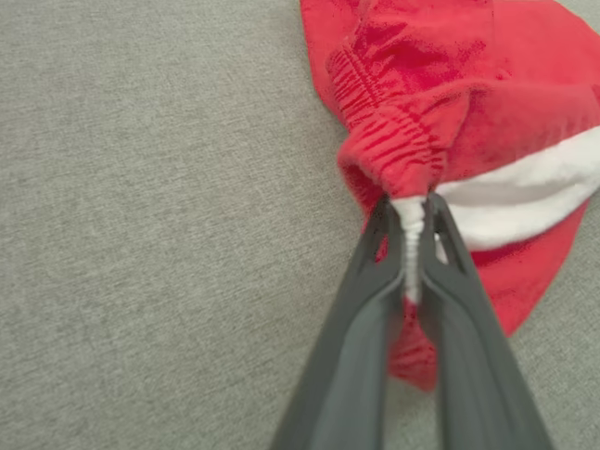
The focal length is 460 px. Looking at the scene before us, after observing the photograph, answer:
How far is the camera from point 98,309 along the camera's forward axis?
16.0cm

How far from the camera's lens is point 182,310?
161 mm

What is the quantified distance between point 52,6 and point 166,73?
0.095 m

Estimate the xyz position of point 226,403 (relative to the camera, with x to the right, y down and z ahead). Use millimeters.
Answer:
(-21, 53, 147)

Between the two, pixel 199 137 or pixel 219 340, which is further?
pixel 199 137

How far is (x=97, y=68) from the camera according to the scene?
0.763ft

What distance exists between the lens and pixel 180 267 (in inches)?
6.68

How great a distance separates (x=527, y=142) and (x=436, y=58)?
0.160ft

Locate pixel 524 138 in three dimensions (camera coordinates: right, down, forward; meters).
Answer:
(0.080, -0.030, 0.149)

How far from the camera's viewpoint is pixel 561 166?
160mm

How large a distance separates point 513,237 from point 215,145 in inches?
5.08

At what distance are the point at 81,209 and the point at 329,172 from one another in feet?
0.306

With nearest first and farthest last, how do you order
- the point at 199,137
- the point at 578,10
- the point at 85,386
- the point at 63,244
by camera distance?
the point at 85,386, the point at 63,244, the point at 199,137, the point at 578,10

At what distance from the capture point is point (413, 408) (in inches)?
5.84

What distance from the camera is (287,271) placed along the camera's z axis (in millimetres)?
171

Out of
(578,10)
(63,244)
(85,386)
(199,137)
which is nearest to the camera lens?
(85,386)

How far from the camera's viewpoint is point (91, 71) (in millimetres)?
230

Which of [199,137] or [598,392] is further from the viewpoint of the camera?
[199,137]

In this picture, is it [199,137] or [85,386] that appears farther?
[199,137]

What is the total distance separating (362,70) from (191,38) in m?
0.125

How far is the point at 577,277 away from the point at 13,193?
22.3 centimetres

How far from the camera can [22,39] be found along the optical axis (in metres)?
0.247

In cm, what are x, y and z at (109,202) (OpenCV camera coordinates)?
(-6.8, -0.9, 18.4)
